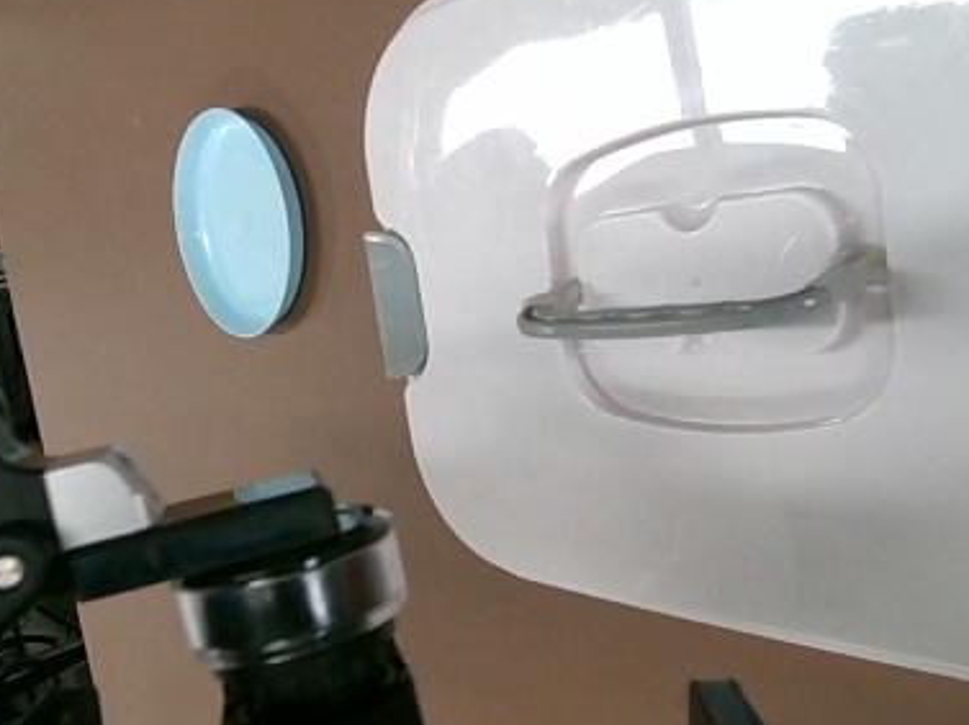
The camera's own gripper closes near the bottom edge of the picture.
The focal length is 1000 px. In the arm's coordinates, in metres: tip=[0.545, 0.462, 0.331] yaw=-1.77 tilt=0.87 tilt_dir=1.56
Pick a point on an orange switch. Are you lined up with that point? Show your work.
Orange switch: at (317, 705)
Going straight down, the gripper lands at: (395, 700)
Error right in the picture: about 0.002 m
Error up in the picture: about 0.006 m
Picture right, in the arm's axes = (cos(yaw), sin(yaw)) = (cos(-1.77), sin(-1.77)) = (-0.198, -0.980)
Picture up, in the arm's axes = (-sin(yaw), cos(yaw)) = (0.980, -0.198)
Move = error right * picture right + error up * picture up = 0.002 * (-0.198, -0.980) + 0.006 * (0.980, -0.198) = (0.005, -0.003) m
Target = tip + move = (0.545, 0.462) + (0.005, -0.003) = (0.550, 0.459) m
Distance to move = sqrt(0.005^2 + (-0.003)^2) = 0.006 m
Lined up (within 0.02 m)? 0.006 < 0.02, so yes
